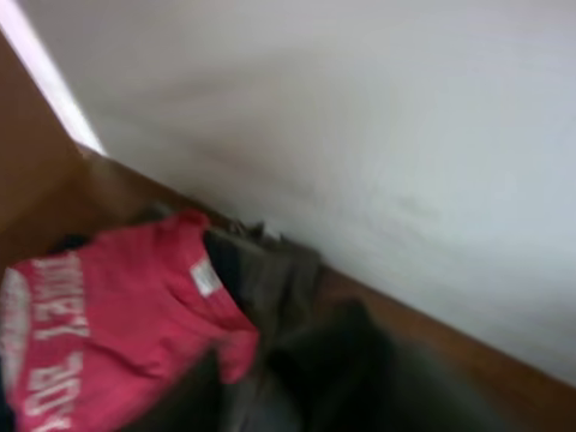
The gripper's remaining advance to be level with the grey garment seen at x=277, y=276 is 307 mm.
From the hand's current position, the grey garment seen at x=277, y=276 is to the left.
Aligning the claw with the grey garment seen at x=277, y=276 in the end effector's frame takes 43 mm to the left and 190 mm down.
